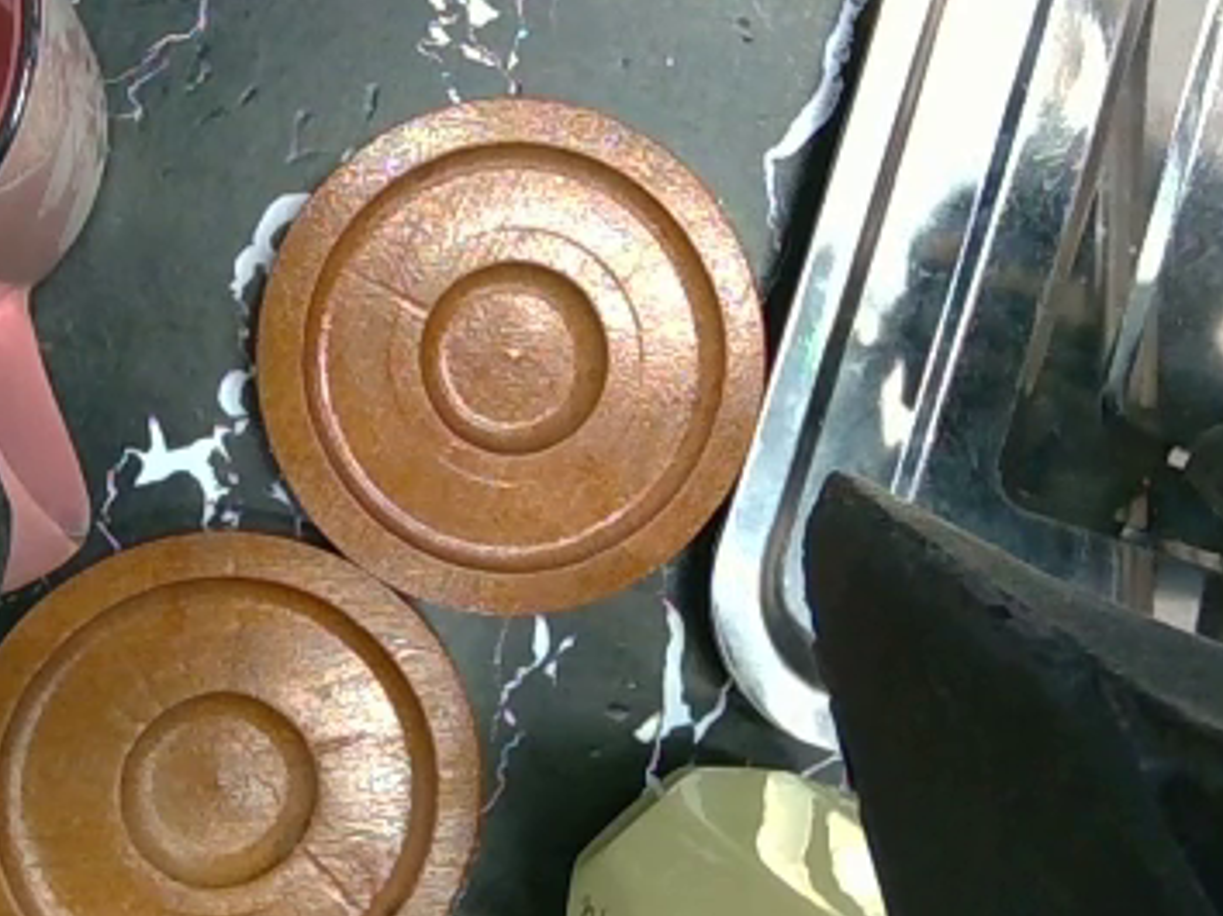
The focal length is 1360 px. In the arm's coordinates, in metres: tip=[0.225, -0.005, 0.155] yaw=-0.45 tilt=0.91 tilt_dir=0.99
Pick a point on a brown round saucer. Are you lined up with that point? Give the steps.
Brown round saucer: at (513, 305)
Going straight down, the gripper lands at: (304, 430)
Offset right in the picture ≈ 0.045 m
Offset up in the picture ≈ 0.027 m
Picture right, in the arm's axes = (cos(yaw), sin(yaw)) = (cos(-0.45), sin(-0.45)) = (0.900, -0.435)
Picture up, in the arm's axes = (-sin(yaw), cos(yaw)) = (0.435, 0.900)
Move = offset right × picture right + offset up × picture up = 0.045 × (0.900, -0.435) + 0.027 × (0.435, 0.900) = (0.052, 0.005) m
Target = tip + move = (0.225, -0.005) + (0.052, 0.005) = (0.277, 0.000) m
Distance to move = √(0.052² + 0.005²) = 0.052 m
Lined up (within 0.02 m)? 0.052 ≥ 0.02, so no
